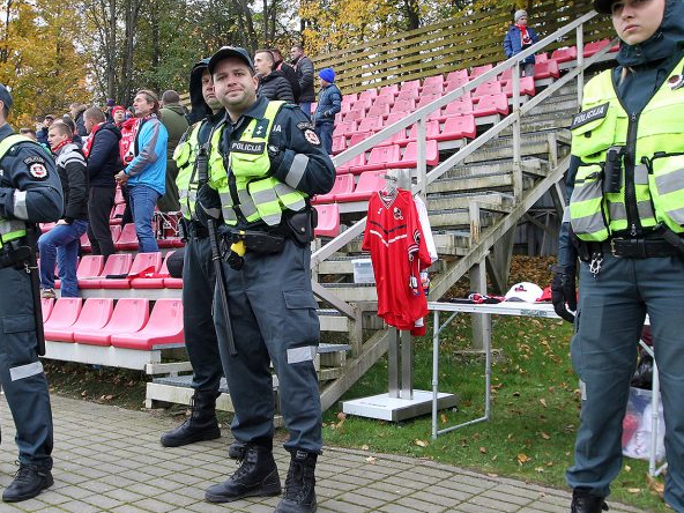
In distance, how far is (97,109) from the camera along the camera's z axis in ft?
30.8

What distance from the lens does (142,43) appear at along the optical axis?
2578 cm

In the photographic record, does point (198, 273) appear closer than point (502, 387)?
Yes

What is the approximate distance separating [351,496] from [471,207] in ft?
11.1

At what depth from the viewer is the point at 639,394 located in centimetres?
433

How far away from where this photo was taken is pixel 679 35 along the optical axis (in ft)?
9.26

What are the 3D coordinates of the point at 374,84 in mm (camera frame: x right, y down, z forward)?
(738, -3919, 17074)

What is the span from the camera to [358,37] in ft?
67.2

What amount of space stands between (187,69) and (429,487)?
20460mm

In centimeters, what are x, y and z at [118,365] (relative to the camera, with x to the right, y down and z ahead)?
(-188, 92, 609)

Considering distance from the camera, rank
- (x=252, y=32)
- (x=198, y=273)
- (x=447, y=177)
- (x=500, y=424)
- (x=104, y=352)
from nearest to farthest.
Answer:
1. (x=198, y=273)
2. (x=500, y=424)
3. (x=104, y=352)
4. (x=447, y=177)
5. (x=252, y=32)

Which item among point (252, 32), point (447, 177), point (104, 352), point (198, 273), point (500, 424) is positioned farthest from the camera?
point (252, 32)

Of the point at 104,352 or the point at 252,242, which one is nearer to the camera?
the point at 252,242

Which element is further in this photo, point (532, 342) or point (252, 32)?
point (252, 32)

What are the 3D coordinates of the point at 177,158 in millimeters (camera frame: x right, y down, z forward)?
(-925, -547, 4105)

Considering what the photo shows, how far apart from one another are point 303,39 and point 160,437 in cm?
1849

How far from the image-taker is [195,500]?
371cm

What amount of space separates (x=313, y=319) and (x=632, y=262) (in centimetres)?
149

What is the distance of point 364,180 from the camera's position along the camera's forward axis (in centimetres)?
829

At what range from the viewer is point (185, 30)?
24552 mm

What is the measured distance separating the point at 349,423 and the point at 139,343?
5.87 feet

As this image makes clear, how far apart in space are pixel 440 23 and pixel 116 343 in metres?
12.4

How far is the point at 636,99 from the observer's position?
288 cm
